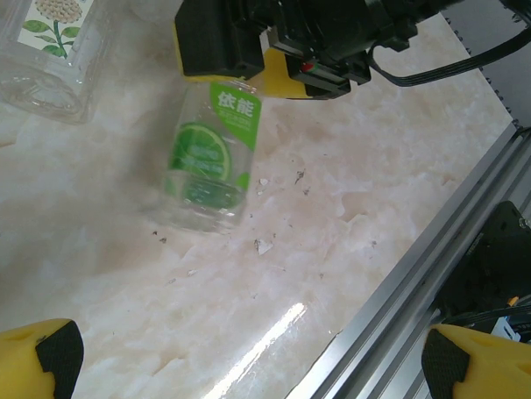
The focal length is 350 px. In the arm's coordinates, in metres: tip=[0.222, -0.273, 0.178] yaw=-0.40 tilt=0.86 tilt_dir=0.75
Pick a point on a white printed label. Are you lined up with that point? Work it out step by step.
White printed label: pixel (53, 22)
Spot straight below the gripper: (148, 330)
Gap right in the image ≈ -0.081 m
Gap up in the image ≈ 0.172 m
Image right, in the arm's axes = (cos(yaw), sin(yaw)) = (cos(-0.40), sin(-0.40)) = (0.921, -0.389)
Image up, in the arm's axes = (-sin(yaw), cos(yaw)) = (0.389, 0.921)
Move = gap right × image right + gap up × image up = -0.081 × (0.921, -0.389) + 0.172 × (0.389, 0.921) = (-0.008, 0.190) m
Goal = tip + move = (0.222, -0.273) + (-0.008, 0.190) = (0.214, -0.083) m
Length of the move = √((-0.008)² + 0.190²) = 0.190 m
Lined up (within 0.02 m)? 0.190 ≥ 0.02, so no
